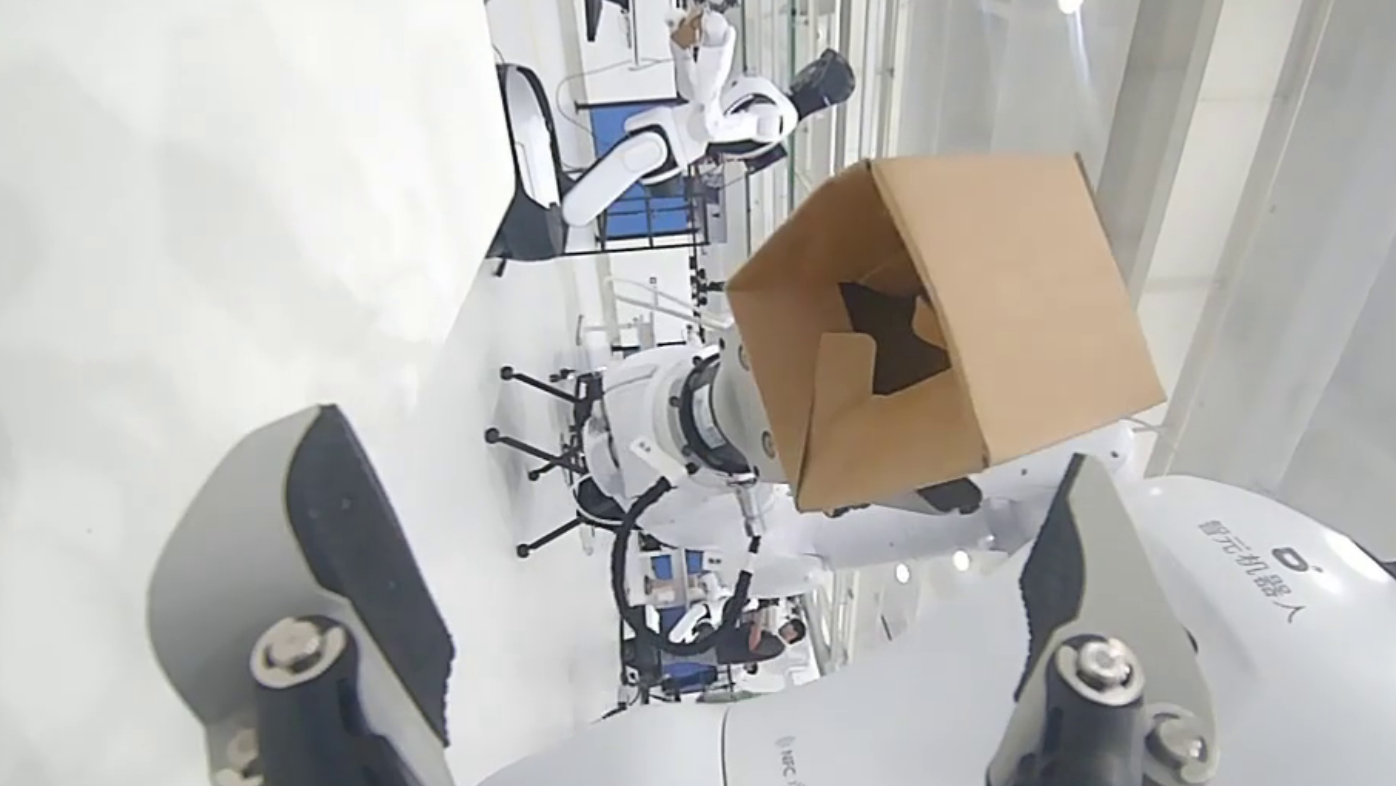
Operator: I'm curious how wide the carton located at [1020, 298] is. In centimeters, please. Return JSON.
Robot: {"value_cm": 7.8}
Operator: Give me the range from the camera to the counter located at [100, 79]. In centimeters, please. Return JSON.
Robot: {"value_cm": 18.0}
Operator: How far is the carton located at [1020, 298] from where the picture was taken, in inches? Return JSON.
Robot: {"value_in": 7.4}
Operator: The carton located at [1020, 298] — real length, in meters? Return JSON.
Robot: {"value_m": 0.111}
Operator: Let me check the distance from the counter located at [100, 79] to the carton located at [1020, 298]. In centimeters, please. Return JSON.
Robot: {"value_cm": 24.3}
